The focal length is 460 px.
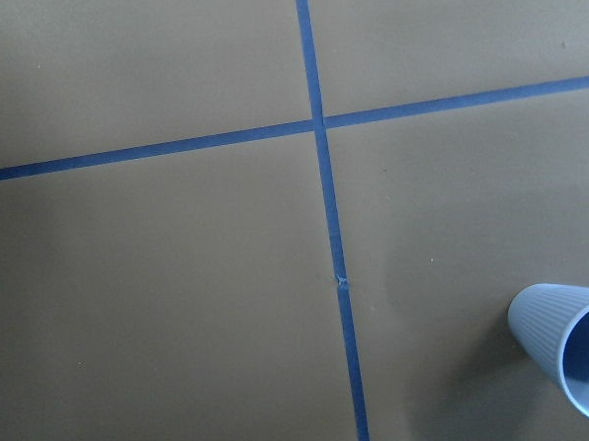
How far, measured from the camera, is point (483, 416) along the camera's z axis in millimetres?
387

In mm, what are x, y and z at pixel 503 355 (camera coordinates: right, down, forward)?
(175, 113, 385)

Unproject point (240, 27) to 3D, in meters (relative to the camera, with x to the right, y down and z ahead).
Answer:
(-0.045, -0.164, 0.389)

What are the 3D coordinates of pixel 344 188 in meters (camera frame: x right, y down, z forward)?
(0.042, -0.027, 0.388)

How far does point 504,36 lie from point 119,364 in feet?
1.403

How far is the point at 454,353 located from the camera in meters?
0.387

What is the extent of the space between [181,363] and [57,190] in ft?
0.606

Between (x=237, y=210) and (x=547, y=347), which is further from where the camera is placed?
(x=237, y=210)

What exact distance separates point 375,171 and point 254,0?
0.176 m

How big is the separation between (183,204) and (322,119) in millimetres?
139

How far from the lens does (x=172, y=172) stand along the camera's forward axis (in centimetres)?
39.4

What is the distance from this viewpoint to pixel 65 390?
40.2 centimetres

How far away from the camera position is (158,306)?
1.302ft

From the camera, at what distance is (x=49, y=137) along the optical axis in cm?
39.8

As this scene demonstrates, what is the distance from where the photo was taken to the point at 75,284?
0.400 m

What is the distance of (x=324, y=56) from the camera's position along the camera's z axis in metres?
0.386

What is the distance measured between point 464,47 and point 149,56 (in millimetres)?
264

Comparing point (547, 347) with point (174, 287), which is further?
point (174, 287)

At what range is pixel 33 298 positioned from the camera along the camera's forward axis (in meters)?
0.401

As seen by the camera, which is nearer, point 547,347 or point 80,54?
point 547,347

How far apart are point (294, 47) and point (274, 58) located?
2.0 cm
